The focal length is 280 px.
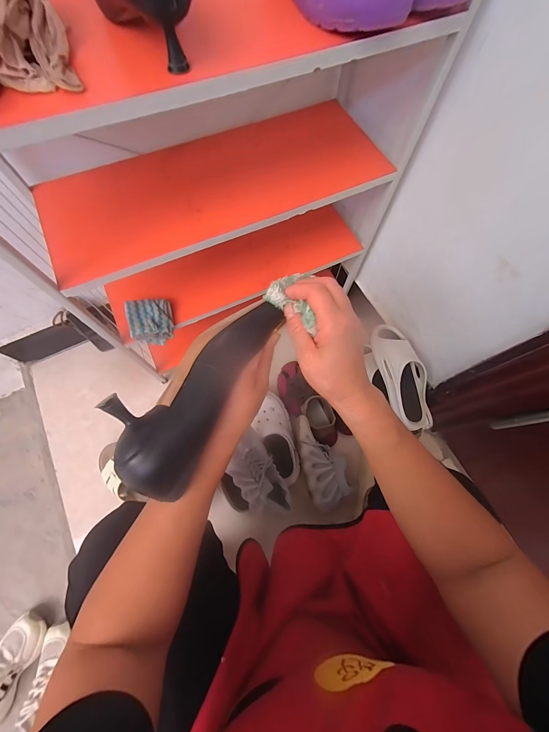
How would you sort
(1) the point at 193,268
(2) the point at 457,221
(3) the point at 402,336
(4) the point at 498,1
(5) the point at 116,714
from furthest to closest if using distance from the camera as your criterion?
(3) the point at 402,336, (1) the point at 193,268, (2) the point at 457,221, (4) the point at 498,1, (5) the point at 116,714

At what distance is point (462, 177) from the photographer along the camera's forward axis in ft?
1.542

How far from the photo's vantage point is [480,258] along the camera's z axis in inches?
19.29

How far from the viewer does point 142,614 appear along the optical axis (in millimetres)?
235

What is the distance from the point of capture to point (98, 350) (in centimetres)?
83.9

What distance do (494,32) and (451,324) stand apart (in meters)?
0.428

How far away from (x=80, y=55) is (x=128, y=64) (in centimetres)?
4.6

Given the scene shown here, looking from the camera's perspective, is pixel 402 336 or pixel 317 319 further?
pixel 402 336

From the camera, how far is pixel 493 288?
1.603 ft

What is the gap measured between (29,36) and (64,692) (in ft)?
1.768

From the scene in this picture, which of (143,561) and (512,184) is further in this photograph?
(512,184)

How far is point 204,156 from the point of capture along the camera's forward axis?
532 mm

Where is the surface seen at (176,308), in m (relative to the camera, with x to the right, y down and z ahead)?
(-0.231, -0.134, 0.659)

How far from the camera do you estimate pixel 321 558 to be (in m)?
0.459

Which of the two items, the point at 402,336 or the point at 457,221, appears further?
the point at 402,336

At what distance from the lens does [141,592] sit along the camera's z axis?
0.778 feet

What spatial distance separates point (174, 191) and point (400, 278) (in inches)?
20.67

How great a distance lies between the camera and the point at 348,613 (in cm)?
37.7

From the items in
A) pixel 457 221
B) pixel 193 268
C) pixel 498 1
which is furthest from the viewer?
pixel 193 268

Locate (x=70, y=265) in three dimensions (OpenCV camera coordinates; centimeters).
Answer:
(-31.3, -15.4, 43.1)

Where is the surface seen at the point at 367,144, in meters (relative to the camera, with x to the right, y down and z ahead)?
(0.181, -0.430, 0.547)

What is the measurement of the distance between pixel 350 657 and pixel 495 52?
737 millimetres

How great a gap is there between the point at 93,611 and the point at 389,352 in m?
0.646
